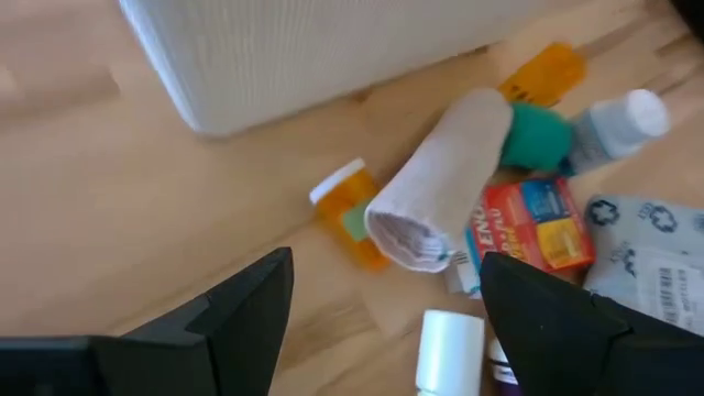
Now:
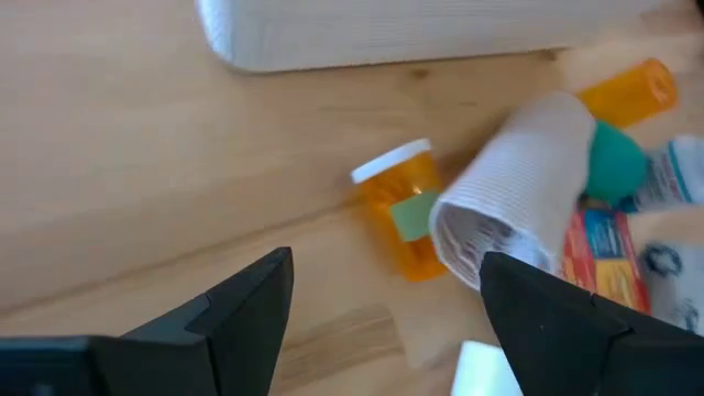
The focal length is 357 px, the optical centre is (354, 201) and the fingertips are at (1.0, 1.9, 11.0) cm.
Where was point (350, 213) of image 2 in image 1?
[316, 226]
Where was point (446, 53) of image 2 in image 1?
[378, 77]
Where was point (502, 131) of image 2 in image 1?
[428, 136]
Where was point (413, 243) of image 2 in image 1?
[361, 243]
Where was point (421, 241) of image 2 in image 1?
[366, 240]
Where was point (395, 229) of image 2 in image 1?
[347, 234]
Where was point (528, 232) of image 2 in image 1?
[429, 224]
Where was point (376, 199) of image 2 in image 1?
[332, 213]
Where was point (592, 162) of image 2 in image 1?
[506, 149]
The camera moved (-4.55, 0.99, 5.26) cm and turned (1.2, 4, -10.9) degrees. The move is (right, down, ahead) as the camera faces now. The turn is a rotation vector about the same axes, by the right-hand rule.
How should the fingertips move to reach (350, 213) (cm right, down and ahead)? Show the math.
In image 1: (316, 226)
Lens distortion: small
Without the rotation = (316, 226) rotated by (-1.2, -4, 10.9) degrees = (286, 224)
Disparity in x = 286 - 350 = -64 px
Pixels from centre = 286 - 354 = -68 px
Depth = (focal length * move right - pixels from centre * move ahead) / disparity = (357 * (-4.55) - (-68) * 5.26) / (-64) = (-1624.35 - (-357.68)) / (-64) = -1266.67 / (-64) = 19.8 cm
Right of the camera = (x - centre x) * depth / focal length = (350 - 354) * 19.8 / 357 = -0.2 cm
Down from the camera = (y - centre y) * depth / focal length = (213 - 201) * 19.8 / 357 = 0.7 cm
From the fingertips = (right, down, depth) - fingertips = (-0.2, 0.7, 19.8) - (1.0, 1.9, 11.0) = (-1.2, -1.2, 8.8) cm
Between the fingers? no
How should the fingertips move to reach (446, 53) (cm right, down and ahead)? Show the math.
In image 1: (378, 77)
Lens distortion: small
Without the rotation = (378, 77) rotated by (-1.2, -4, 10.9) degrees = (375, 90)
Disparity in x = 375 - 446 = -71 px
Pixels from centre = 375 - 354 = 21 px
Depth = (focal length * move right - pixels from centre * move ahead) / disparity = (357 * (-4.55) - 21 * 5.26) / (-71) = (-1624.35 - 110.46) / (-71) = -1734.81 / (-71) = 24.4 cm
Right of the camera = (x - centre x) * depth / focal length = (446 - 354) * 24.4 / 357 = 6.3 cm
Down from the camera = (y - centre y) * depth / focal length = (53 - 201) * 24.4 / 357 = -10.1 cm
From the fingertips = (right, down, depth) - fingertips = (6.3, -10.1, 24.4) - (1.0, 1.9, 11.0) = (5.3, -12.0, 13.4) cm
Between the fingers? no
